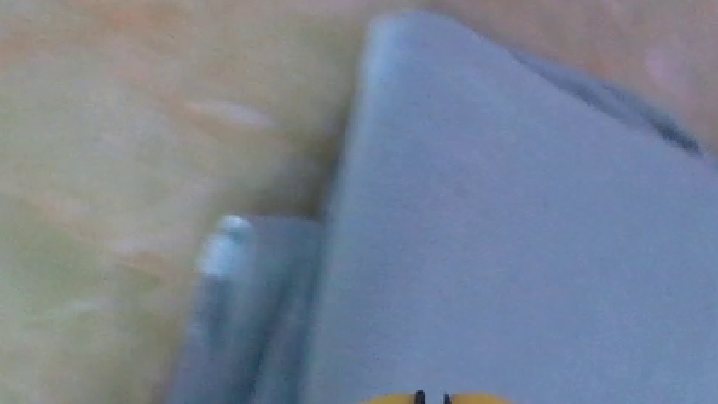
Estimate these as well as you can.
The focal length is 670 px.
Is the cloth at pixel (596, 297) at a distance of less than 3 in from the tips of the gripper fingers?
No.
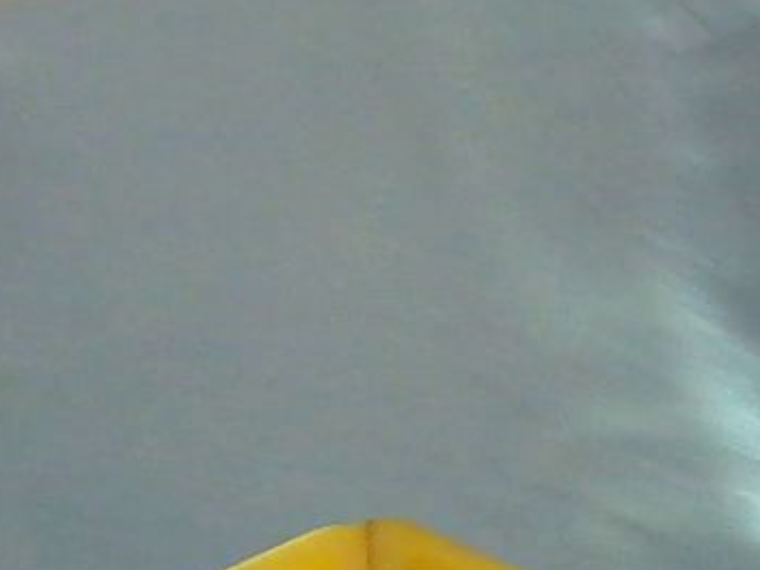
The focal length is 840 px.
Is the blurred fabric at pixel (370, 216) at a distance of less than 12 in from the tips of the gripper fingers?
Yes.
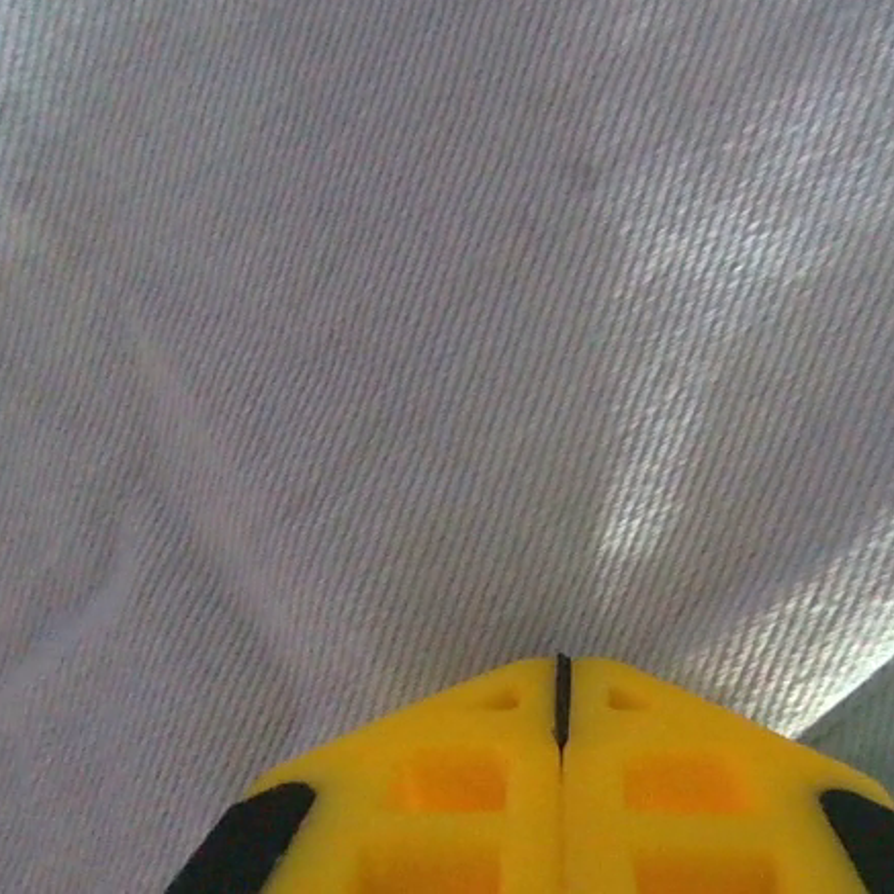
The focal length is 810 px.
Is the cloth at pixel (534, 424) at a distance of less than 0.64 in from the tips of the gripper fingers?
No.
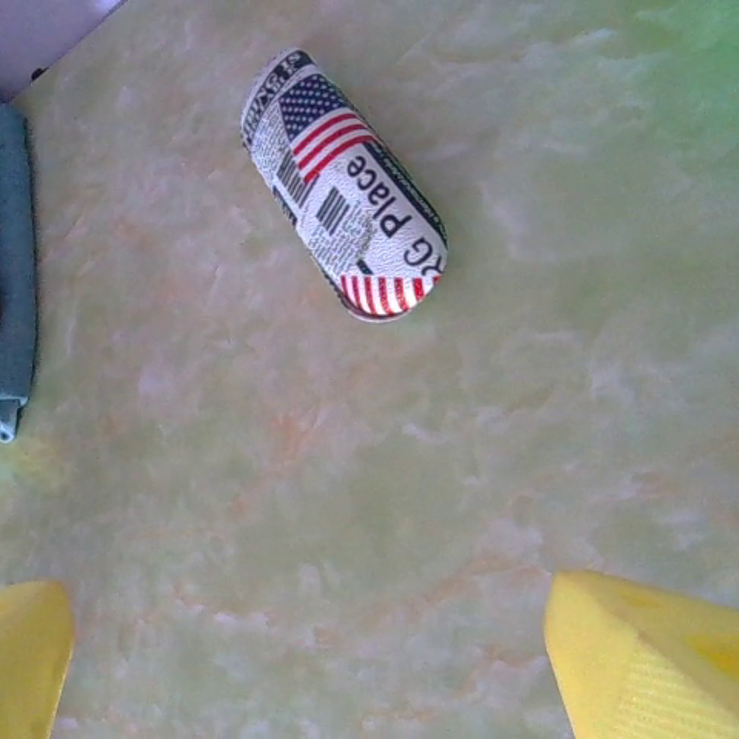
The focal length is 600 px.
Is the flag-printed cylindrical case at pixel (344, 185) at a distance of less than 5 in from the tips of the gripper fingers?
No.
